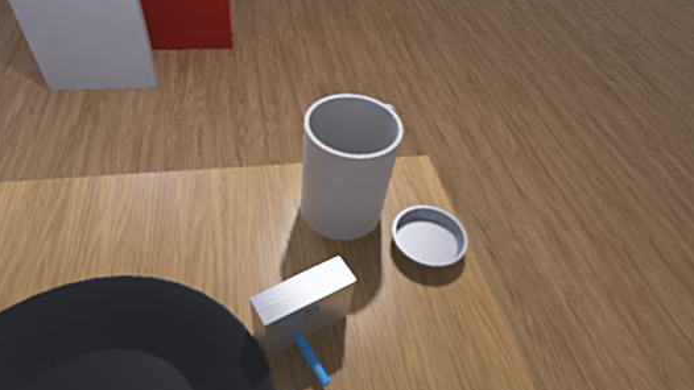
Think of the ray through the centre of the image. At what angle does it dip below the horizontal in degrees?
47
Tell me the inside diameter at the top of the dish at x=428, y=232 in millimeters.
61
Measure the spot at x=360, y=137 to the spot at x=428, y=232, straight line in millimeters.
106
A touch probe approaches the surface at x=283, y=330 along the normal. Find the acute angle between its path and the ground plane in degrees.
0
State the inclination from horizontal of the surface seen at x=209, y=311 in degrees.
24
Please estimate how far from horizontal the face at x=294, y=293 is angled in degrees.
0
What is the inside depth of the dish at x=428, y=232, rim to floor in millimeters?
12
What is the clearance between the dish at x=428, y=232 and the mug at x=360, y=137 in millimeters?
14
